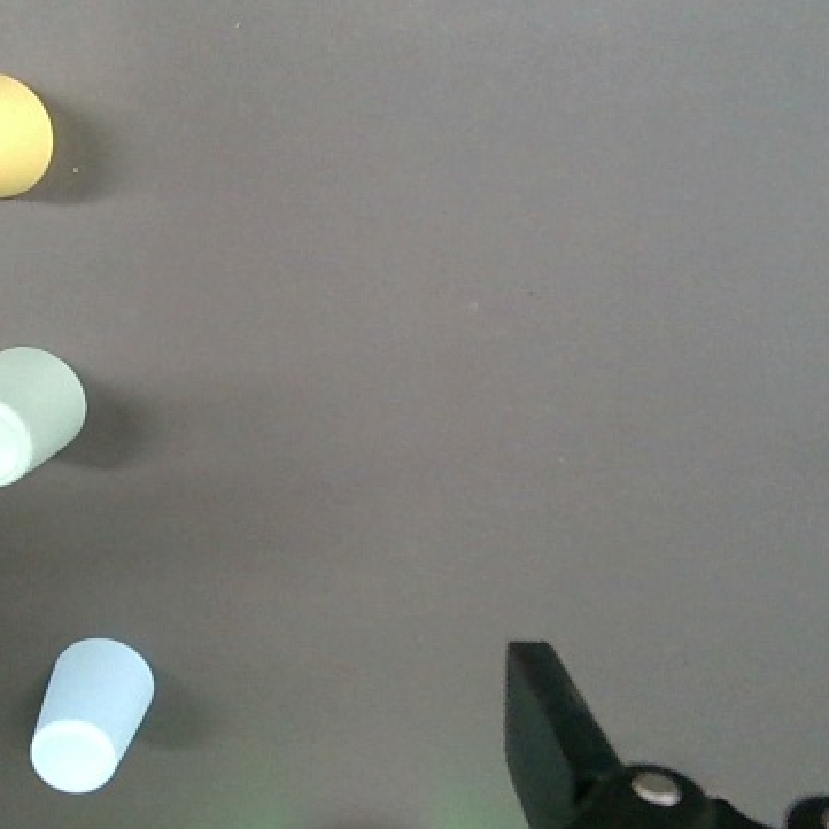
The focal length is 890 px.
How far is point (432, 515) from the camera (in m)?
0.612
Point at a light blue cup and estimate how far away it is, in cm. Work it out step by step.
Position in the image: (95, 717)
Endpoints: (52, 785), (123, 643)
Size in pixels = √((123 − 52)² + (785 − 643)²) = 159 px
Real size ≈ 10.4 cm
Distance = focal length × real size ÷ size in pixels = 890 × 10.4 ÷ 159 = 58.2 cm
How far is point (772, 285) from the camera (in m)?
0.560
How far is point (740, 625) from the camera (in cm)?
62.6
